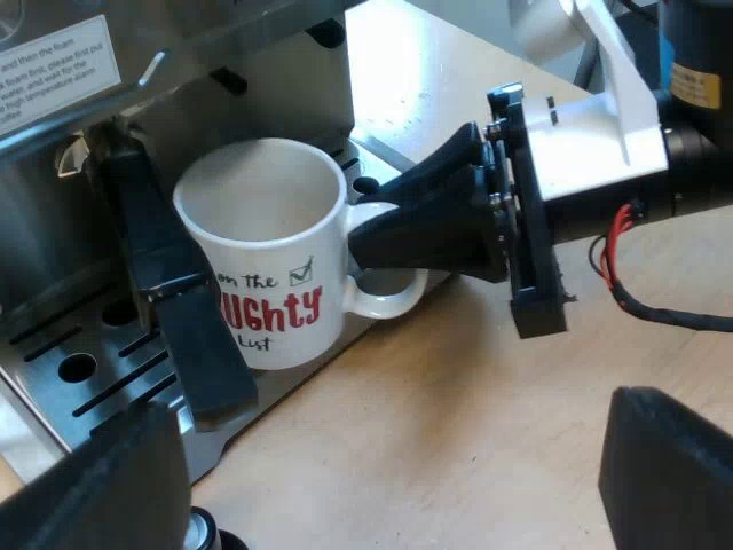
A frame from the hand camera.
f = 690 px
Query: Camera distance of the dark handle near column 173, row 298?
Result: 227mm
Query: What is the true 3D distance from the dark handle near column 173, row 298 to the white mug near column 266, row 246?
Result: 83mm
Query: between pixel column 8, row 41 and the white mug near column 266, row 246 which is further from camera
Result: The white mug near column 266, row 246
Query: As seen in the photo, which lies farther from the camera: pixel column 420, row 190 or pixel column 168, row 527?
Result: Pixel column 420, row 190
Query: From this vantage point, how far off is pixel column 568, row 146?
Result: 294mm
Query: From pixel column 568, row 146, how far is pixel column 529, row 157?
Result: 16mm
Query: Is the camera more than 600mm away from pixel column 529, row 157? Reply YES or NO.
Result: NO
